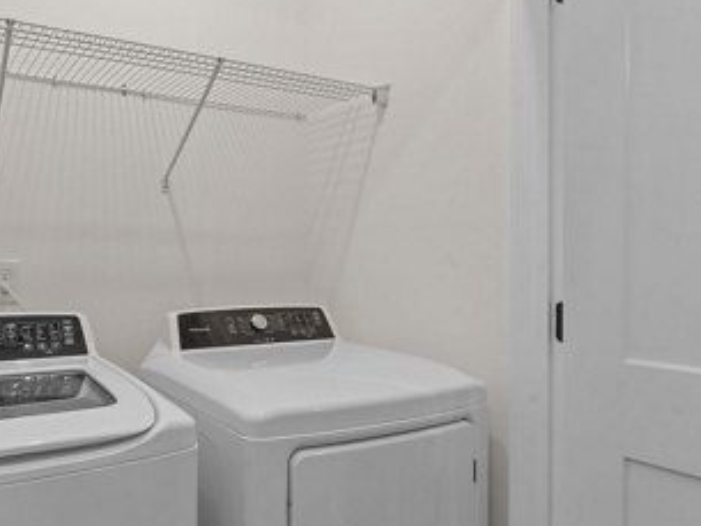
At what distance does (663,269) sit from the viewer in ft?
4.55

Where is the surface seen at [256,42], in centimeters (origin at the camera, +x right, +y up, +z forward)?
(-39, 88, 242)

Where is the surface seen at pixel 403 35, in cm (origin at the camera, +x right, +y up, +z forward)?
(16, 77, 216)

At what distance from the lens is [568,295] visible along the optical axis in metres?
1.55

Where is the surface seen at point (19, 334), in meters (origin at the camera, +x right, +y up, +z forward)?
(-0.91, -0.20, 1.52)

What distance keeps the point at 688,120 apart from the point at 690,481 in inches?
28.5

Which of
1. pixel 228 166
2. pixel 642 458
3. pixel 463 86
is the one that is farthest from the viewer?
pixel 228 166

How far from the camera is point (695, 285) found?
52.8 inches

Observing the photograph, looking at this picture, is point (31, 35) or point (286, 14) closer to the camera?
point (31, 35)

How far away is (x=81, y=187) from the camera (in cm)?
196

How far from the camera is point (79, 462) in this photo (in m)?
0.99

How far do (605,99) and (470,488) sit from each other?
97cm

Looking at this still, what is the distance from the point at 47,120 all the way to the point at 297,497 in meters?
1.46

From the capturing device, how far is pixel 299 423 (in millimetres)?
1324

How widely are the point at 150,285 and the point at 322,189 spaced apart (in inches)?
32.0

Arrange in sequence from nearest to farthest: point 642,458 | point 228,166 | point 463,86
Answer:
1. point 642,458
2. point 463,86
3. point 228,166

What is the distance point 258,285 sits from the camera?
2.40m

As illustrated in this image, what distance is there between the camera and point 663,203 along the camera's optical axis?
139cm

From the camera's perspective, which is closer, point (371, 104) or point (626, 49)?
point (626, 49)

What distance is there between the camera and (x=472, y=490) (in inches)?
63.3

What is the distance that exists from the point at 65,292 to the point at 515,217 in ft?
4.63

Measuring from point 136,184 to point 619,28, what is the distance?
4.89 ft

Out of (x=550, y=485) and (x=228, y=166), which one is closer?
(x=550, y=485)
